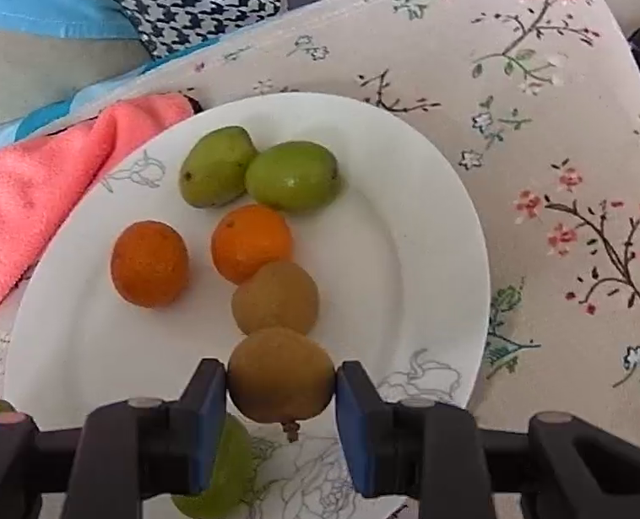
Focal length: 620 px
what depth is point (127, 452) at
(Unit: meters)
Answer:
Approx. 0.079 meters
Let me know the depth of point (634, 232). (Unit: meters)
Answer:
Approx. 0.195 meters
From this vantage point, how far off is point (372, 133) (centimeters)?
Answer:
Approx. 23.9 centimeters
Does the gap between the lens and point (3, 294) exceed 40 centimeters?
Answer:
No
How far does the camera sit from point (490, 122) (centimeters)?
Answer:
Approx. 23.8 centimeters
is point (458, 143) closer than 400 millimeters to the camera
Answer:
Yes
